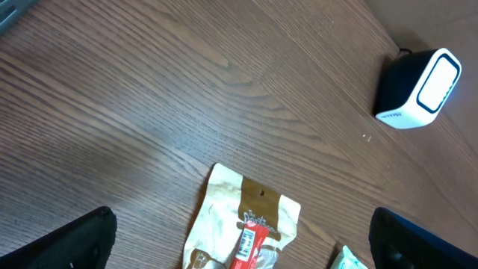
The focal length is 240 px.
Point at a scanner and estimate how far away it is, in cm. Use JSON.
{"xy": [418, 88], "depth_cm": 37.3}
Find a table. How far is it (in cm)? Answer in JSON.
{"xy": [149, 119], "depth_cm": 25.4}
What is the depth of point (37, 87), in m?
0.209
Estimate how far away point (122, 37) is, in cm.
24.0
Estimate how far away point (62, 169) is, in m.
0.219
